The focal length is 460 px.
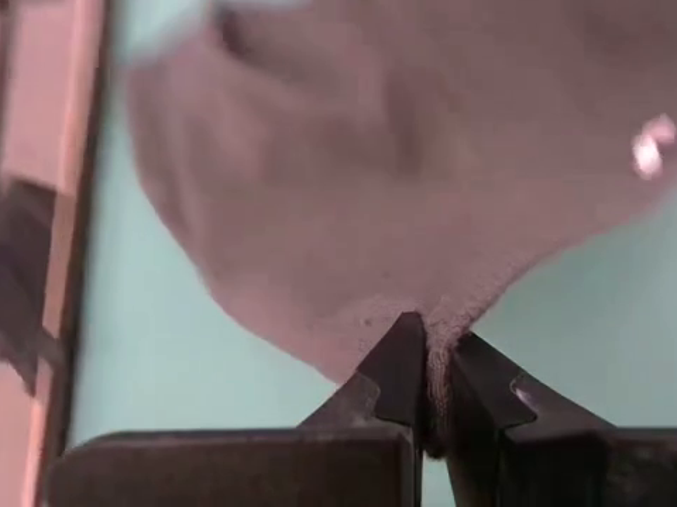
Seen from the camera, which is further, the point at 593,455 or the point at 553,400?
the point at 553,400

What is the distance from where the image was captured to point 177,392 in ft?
1.39

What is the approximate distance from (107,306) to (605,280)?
0.44m

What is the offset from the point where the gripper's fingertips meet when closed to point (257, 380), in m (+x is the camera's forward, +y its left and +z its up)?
(0.284, 0.089, -0.087)

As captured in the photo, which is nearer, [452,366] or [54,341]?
[452,366]

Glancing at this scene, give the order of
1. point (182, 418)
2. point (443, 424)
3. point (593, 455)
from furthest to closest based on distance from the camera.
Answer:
point (182, 418) > point (443, 424) > point (593, 455)

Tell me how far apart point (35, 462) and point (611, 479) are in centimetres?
54.6

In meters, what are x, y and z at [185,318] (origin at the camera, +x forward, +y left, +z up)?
(0.432, 0.139, -0.060)

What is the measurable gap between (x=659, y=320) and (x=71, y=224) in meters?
0.53

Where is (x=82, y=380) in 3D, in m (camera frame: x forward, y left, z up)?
(0.463, 0.245, -0.123)

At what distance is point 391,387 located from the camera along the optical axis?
0.07 metres

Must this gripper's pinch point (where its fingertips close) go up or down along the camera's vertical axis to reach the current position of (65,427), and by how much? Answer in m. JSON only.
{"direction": "down", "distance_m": 0.147}

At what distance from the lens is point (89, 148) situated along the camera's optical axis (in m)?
0.49

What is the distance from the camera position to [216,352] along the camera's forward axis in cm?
41.5

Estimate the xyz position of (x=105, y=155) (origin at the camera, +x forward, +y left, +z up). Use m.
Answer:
(0.495, 0.238, 0.101)

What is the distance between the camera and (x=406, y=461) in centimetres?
3.7

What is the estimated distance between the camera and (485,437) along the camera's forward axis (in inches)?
2.46

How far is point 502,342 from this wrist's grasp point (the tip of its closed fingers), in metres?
0.24

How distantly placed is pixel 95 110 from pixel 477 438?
544 millimetres

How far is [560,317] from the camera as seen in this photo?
316mm

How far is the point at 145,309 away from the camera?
1.474ft

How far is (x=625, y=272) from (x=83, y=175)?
50.4 cm

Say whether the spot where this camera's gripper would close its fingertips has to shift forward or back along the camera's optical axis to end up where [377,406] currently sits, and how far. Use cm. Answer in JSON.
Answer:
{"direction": "back", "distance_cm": 4.4}

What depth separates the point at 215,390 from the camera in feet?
1.34

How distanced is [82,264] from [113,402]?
140mm

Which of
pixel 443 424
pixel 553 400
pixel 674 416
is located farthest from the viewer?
pixel 674 416
